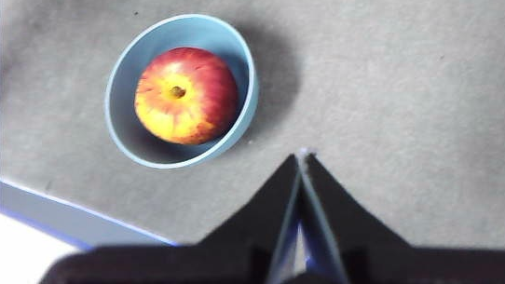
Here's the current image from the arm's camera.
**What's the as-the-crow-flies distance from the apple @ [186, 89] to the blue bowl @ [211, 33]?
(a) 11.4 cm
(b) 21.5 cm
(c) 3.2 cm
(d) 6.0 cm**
(d)

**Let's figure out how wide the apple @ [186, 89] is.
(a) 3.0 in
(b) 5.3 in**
(a)

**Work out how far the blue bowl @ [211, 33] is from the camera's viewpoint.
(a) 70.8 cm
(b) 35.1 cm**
(b)

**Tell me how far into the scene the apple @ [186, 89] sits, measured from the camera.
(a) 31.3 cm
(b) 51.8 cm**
(a)

